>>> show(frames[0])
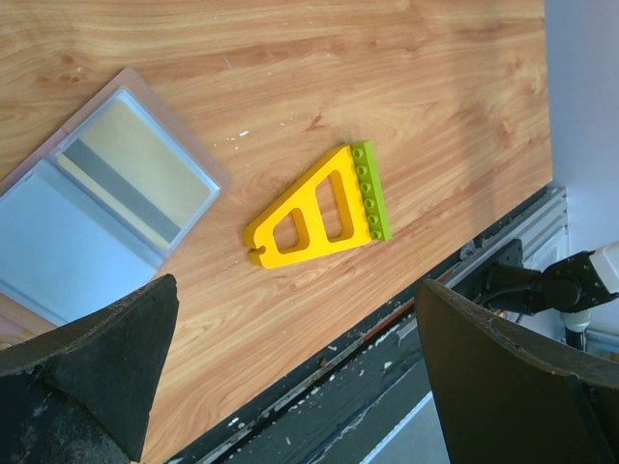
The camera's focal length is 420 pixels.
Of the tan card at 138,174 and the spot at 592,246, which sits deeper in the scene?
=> spot at 592,246
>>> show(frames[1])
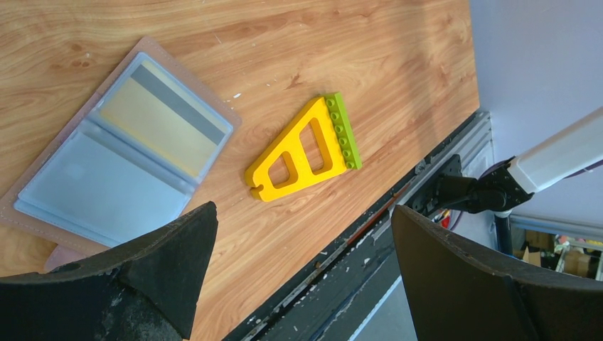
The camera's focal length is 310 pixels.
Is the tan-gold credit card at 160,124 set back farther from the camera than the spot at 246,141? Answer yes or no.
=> no
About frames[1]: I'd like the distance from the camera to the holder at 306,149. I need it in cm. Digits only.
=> 35.7
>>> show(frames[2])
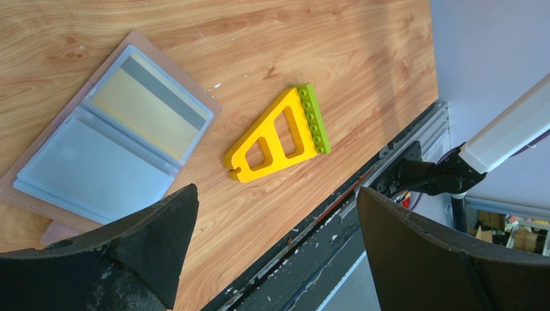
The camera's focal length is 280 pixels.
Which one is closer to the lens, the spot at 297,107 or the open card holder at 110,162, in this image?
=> open card holder at 110,162
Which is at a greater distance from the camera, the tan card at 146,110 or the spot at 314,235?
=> spot at 314,235
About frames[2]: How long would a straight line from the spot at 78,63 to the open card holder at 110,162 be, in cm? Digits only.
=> 7.9
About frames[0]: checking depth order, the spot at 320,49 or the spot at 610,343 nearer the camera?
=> spot at 320,49
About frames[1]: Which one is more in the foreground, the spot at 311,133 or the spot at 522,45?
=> spot at 311,133
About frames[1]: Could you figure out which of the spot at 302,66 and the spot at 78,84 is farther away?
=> spot at 302,66
